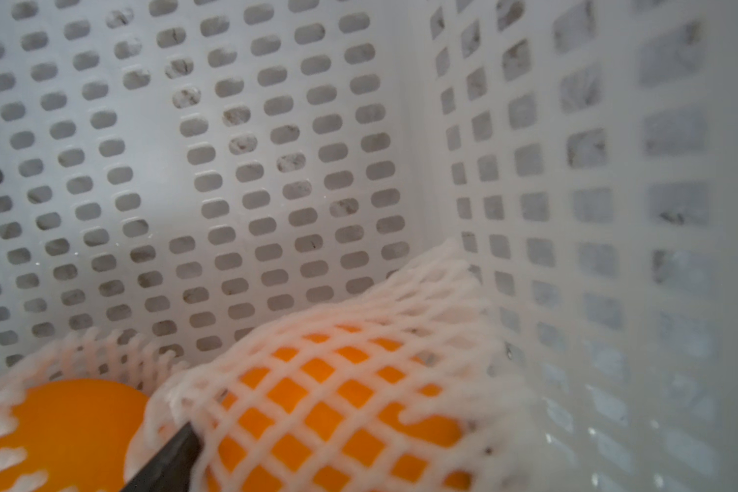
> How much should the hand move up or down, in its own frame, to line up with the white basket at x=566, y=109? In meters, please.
up 0.082 meters
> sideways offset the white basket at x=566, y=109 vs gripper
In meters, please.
right 0.045 meters
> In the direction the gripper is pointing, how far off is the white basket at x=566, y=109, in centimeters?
0.9 centimeters
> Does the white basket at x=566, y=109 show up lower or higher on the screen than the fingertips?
higher
